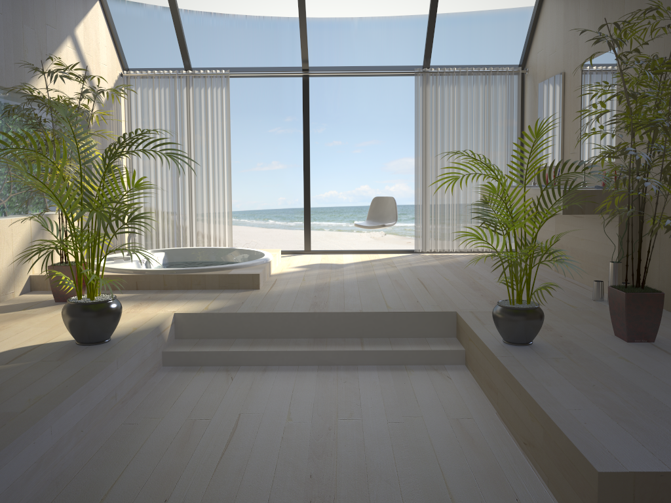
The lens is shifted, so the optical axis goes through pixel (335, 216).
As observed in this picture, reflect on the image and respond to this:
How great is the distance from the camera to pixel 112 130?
247 inches

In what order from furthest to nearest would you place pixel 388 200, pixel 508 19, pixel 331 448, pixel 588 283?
pixel 508 19 → pixel 388 200 → pixel 588 283 → pixel 331 448

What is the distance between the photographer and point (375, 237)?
17010 mm

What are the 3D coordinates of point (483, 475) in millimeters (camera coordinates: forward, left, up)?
(2195, -559, -978)

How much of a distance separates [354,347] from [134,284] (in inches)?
79.1

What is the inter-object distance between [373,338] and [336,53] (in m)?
14.1

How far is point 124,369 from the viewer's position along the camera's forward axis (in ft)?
9.51

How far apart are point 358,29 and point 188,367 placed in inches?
579

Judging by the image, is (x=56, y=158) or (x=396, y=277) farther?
(x=396, y=277)

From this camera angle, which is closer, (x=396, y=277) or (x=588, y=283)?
(x=588, y=283)

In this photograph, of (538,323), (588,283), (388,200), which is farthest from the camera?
(388,200)

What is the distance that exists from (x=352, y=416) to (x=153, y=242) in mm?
4498

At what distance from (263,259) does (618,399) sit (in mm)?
3434

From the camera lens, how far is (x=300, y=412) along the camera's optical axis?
2.80m

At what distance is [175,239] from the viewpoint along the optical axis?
6662 millimetres

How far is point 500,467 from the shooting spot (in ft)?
7.39

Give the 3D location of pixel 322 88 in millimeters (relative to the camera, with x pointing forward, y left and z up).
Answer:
(16790, 389, 3725)

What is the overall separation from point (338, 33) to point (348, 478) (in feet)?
51.8

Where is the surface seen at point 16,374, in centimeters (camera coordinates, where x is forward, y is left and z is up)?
(258, 142, -70)

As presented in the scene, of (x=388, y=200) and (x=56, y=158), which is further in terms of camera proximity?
(x=388, y=200)

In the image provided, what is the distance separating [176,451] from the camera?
2406mm

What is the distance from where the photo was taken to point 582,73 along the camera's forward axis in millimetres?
5017

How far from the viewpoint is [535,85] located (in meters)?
6.24
